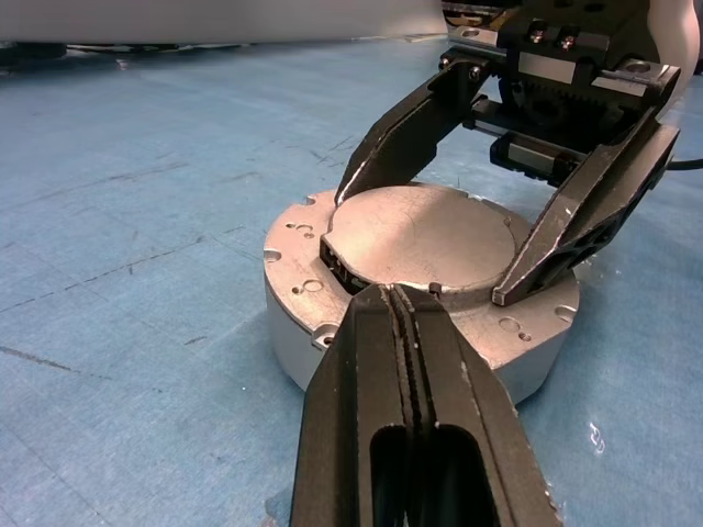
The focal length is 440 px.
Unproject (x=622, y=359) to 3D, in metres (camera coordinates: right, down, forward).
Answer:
(0.096, 0.033, 0.151)

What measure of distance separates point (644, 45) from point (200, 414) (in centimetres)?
17.6

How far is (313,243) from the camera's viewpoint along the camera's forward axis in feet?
0.426

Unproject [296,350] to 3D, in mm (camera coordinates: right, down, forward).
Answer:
(-15, 22, 114)

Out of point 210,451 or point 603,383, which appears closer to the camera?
point 210,451

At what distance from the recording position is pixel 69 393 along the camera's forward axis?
0.123 meters

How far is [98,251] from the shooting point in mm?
183

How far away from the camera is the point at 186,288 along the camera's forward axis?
6.57 inches

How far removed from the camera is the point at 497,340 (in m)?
0.106

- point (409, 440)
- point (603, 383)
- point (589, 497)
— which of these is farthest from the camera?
point (603, 383)

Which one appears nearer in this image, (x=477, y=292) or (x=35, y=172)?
(x=477, y=292)

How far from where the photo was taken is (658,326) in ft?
0.547

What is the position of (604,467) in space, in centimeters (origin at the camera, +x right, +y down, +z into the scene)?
(6.9, 5.5, 11.6)

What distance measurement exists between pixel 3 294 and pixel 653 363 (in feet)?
0.771

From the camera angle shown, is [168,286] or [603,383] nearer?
[603,383]

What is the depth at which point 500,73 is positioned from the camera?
0.155 m

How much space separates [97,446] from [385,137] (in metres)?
0.124

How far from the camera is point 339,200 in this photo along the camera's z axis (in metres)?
0.143

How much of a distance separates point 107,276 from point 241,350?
7.1 cm

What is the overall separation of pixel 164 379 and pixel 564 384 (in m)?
0.126

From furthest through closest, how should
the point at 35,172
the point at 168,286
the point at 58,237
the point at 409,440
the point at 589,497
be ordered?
the point at 35,172
the point at 58,237
the point at 168,286
the point at 589,497
the point at 409,440

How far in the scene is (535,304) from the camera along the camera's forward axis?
11.7 cm

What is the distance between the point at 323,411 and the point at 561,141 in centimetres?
13.7
